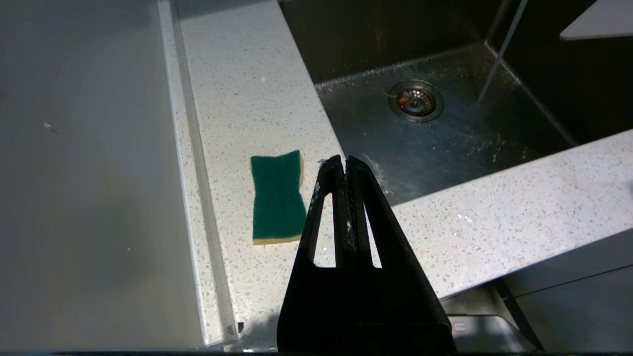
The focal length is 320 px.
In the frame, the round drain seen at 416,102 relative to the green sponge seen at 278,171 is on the right.
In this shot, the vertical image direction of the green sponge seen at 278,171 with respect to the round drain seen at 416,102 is down.
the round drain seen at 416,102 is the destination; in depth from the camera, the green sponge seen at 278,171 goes farther
